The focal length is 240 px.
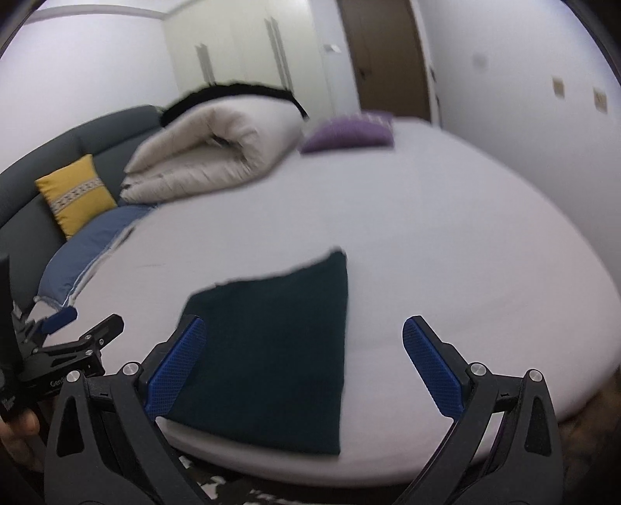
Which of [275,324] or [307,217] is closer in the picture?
[275,324]

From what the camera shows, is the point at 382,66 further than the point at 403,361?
Yes

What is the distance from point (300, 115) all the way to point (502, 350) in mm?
1573

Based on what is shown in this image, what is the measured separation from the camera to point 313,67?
75.34 inches

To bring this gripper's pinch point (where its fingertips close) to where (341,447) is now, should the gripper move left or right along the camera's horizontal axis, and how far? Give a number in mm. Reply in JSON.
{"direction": "right", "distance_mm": 39}

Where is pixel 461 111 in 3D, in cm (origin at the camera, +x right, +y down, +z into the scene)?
(169.0, -155.8, 185.5)

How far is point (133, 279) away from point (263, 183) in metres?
0.571

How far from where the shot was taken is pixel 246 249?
21.50 inches

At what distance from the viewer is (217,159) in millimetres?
944

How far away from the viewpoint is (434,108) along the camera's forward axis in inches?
91.96

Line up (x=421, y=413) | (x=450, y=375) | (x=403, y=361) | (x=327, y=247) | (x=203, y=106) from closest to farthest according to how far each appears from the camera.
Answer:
(x=450, y=375) → (x=421, y=413) → (x=403, y=361) → (x=327, y=247) → (x=203, y=106)

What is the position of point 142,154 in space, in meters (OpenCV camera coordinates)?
(-0.892, -0.549, 1.003)

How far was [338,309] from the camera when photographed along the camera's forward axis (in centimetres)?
34.1

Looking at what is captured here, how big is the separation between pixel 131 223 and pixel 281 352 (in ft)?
3.614

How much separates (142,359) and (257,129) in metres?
0.897

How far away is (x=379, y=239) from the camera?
465 millimetres

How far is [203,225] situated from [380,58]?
2919 millimetres

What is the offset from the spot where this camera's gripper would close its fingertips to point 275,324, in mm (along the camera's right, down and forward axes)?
(-46, 67, 217)

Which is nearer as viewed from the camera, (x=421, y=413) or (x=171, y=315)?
(x=421, y=413)

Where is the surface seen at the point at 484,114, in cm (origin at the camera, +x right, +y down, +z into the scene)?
(158.2, -123.8, 140.6)

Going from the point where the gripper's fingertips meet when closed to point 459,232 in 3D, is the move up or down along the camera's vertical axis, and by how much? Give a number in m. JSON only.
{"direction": "up", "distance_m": 0.082}

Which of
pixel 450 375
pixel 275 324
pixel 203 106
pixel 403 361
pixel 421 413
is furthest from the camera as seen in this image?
pixel 203 106

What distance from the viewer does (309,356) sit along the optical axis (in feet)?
0.956

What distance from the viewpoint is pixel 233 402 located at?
0.257 metres

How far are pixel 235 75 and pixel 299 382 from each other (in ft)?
9.547

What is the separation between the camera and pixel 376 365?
0.902ft

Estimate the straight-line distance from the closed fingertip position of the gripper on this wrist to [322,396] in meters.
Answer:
0.172
